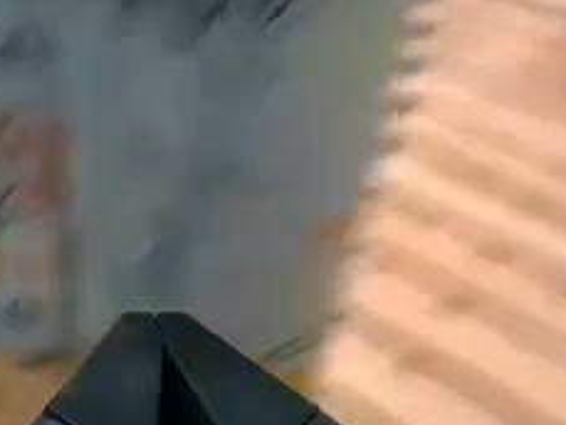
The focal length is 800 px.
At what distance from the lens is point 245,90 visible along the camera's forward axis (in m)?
0.110

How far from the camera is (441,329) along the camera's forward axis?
23.6 cm

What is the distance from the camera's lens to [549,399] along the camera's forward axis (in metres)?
0.225

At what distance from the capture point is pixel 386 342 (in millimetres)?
230

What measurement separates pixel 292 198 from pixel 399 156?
0.556ft

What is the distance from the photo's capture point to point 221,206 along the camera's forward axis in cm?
12.6

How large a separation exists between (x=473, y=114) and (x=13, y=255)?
19.8 centimetres

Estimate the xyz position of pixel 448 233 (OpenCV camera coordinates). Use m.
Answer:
(0.049, 0.006, 0.266)

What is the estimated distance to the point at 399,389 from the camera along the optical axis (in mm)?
219

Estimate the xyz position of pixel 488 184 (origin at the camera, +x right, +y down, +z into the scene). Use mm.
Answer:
(64, -9, 285)

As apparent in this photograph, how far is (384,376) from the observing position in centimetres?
22.1

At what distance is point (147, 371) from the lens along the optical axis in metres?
0.084

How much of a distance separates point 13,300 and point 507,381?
0.130 meters

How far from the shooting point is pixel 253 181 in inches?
4.81

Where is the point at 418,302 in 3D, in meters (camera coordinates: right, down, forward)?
(0.036, 0.026, 0.243)
